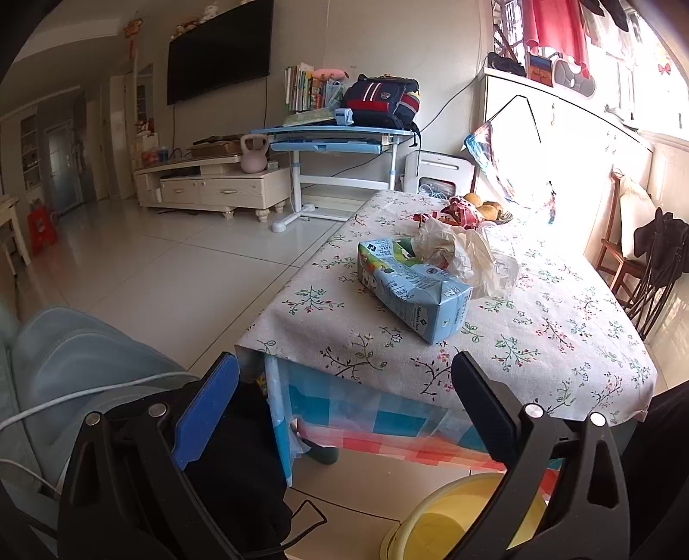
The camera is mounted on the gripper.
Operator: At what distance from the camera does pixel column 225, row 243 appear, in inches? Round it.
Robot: 52 in
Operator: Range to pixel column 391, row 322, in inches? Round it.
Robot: 9 in
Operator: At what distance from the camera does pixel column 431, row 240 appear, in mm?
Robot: 251 mm
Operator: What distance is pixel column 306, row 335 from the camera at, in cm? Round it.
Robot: 23 cm
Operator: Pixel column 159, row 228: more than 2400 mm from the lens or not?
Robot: nope
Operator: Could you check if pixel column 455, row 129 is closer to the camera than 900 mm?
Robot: nope
